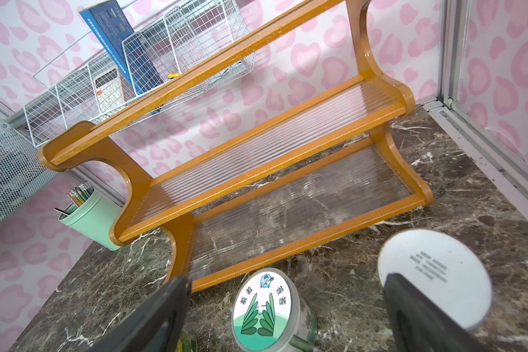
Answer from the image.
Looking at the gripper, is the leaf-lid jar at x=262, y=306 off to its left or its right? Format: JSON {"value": "left"}
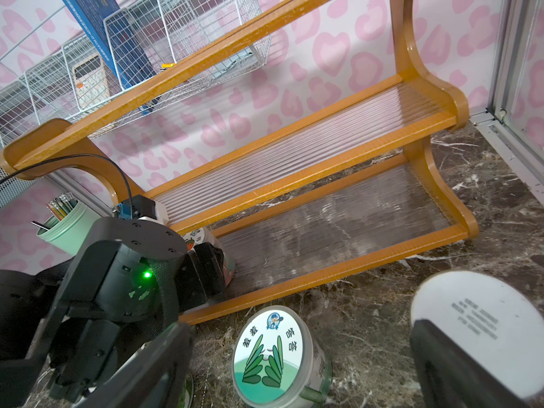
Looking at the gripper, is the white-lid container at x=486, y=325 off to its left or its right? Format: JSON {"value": "right"}
